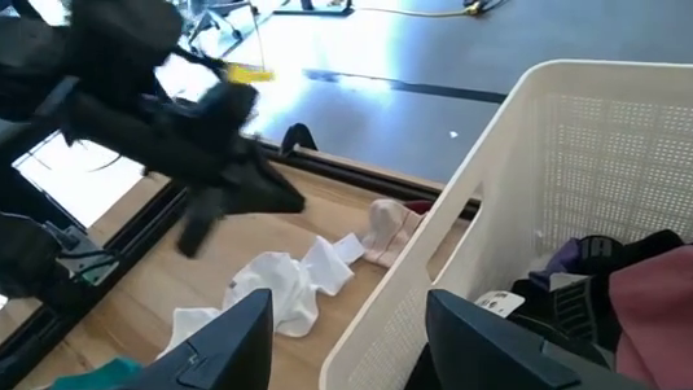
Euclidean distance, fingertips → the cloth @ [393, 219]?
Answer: Roughly 42.9cm
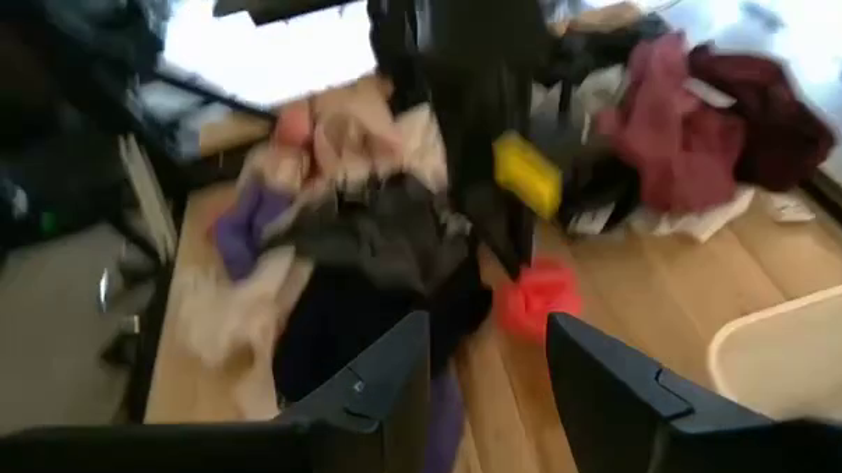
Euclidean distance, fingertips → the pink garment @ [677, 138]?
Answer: Roughly 38.9cm
